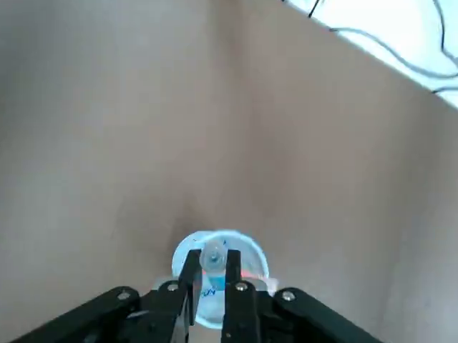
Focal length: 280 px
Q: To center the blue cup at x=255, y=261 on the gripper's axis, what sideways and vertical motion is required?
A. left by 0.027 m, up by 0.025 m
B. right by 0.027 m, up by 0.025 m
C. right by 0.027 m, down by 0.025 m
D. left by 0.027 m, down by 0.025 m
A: C. right by 0.027 m, down by 0.025 m
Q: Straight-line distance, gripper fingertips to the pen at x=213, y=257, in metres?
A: 0.006 m
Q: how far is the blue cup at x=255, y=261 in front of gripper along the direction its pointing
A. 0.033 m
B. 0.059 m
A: B. 0.059 m
